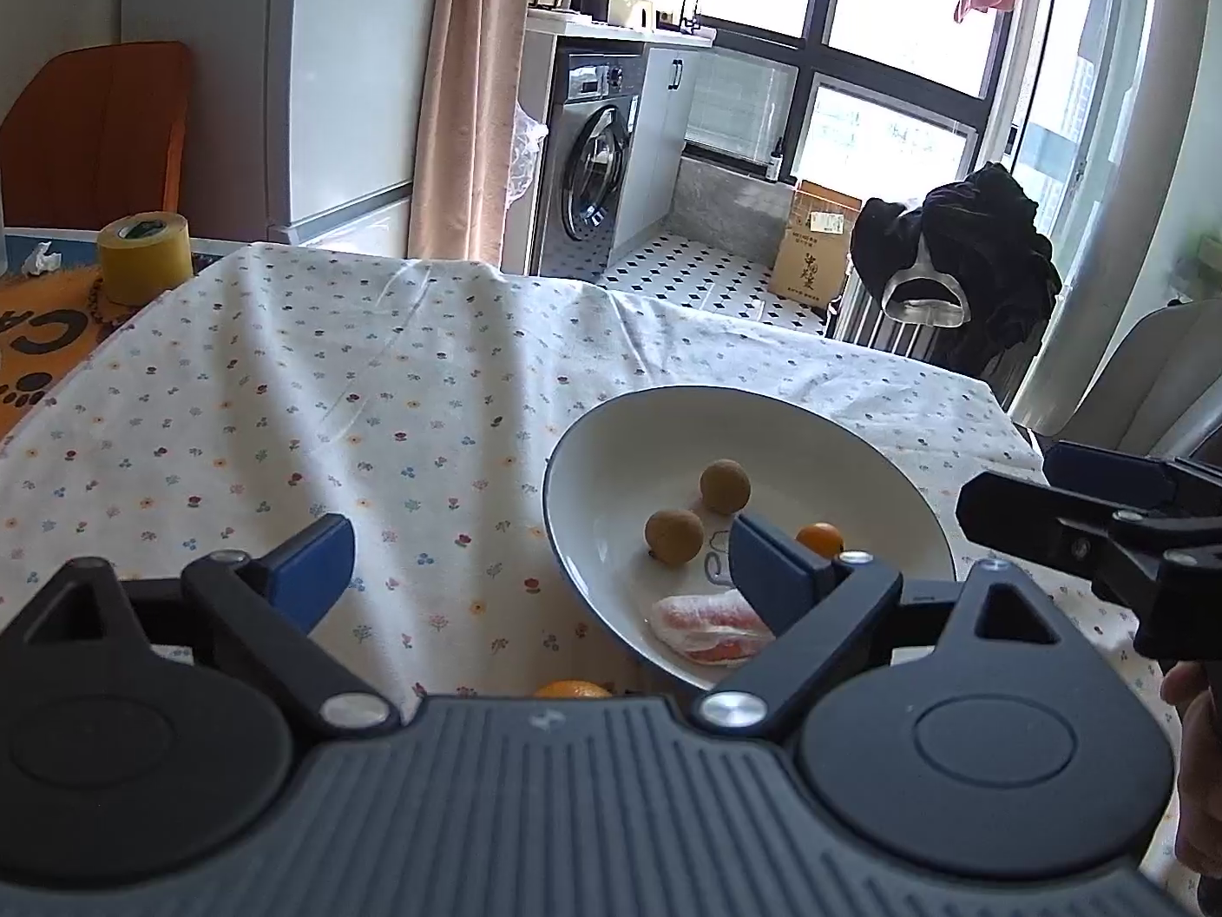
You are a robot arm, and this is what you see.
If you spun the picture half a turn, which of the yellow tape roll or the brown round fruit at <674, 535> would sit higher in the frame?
The brown round fruit

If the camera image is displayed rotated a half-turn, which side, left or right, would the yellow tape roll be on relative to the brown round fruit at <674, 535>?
Right

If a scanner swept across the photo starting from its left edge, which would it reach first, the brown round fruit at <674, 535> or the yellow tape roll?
The yellow tape roll

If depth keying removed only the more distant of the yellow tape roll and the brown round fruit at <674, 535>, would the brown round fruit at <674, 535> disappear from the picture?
No

